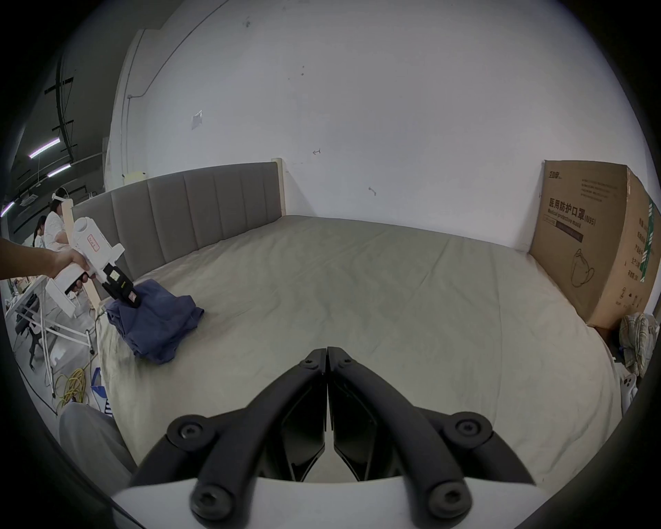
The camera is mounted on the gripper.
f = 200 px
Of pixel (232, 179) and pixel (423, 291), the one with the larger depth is pixel (232, 179).
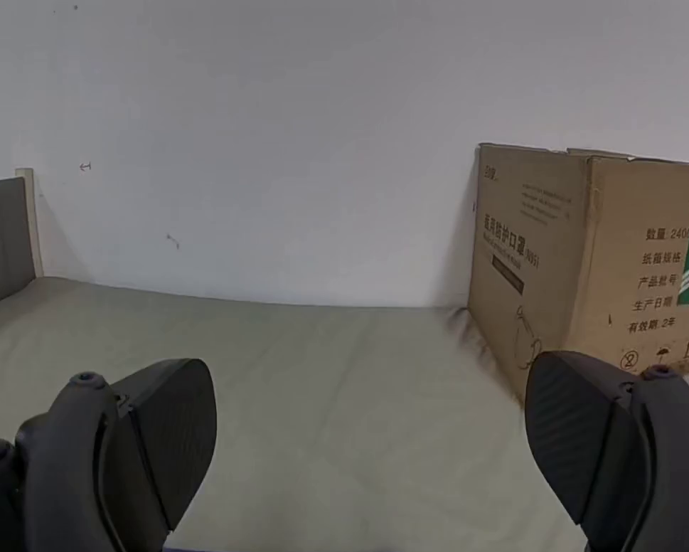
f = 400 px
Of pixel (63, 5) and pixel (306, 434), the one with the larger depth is pixel (63, 5).
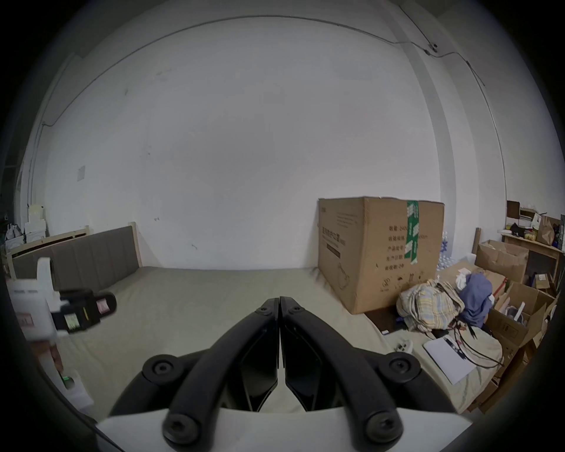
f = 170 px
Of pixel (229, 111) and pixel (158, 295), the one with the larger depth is pixel (229, 111).
